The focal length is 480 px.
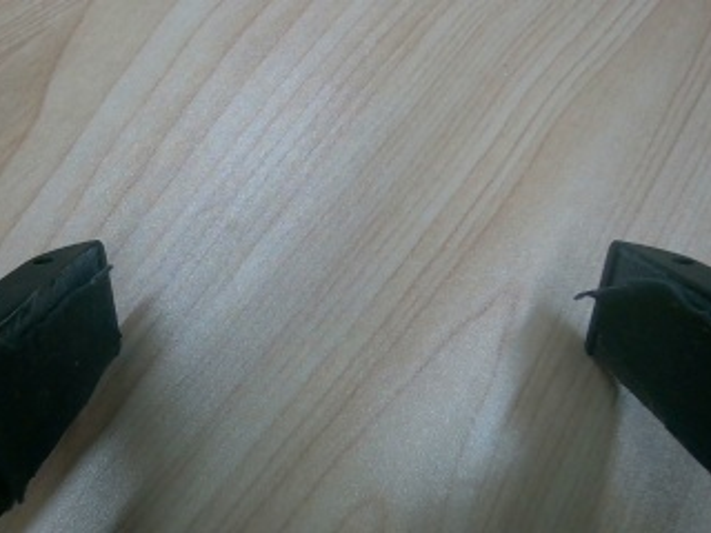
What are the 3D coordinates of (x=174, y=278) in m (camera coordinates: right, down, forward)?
(-0.038, 0.003, 0.098)

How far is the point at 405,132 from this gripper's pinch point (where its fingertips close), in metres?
0.036

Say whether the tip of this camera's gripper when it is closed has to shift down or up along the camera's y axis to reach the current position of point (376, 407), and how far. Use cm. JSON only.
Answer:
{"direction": "down", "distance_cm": 2.4}

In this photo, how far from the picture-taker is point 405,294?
100mm

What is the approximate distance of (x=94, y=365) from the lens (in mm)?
74

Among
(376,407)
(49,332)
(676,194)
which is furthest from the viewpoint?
(676,194)

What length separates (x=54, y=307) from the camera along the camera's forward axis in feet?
0.215

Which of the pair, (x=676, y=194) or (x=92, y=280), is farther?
(x=676, y=194)

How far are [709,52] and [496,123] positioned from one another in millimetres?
65

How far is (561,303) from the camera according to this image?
0.103m

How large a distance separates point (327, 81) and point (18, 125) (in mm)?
76

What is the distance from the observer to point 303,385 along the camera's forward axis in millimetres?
91

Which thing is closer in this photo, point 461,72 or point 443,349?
point 443,349

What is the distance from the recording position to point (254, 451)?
8.6cm

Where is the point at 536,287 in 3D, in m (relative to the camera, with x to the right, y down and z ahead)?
(0.037, 0.004, 0.103)

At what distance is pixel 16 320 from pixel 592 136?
12.4 cm

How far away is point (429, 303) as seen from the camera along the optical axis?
0.100m

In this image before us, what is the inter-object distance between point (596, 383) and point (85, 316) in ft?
0.305

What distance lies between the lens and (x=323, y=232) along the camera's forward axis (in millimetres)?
104

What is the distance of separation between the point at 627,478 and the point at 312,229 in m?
0.075

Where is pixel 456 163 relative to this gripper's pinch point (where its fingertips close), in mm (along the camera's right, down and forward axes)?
(23, -26, 2)

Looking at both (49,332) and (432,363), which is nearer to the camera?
(49,332)

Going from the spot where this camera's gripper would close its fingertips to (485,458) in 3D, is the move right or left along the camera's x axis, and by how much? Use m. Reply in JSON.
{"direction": "right", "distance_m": 0.023}

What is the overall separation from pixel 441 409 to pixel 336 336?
0.024m

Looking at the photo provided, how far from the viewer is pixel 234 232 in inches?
4.04

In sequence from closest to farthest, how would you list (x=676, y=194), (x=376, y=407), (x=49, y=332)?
1. (x=49, y=332)
2. (x=376, y=407)
3. (x=676, y=194)

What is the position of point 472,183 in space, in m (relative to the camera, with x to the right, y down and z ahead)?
(0.026, -0.019, 0.112)
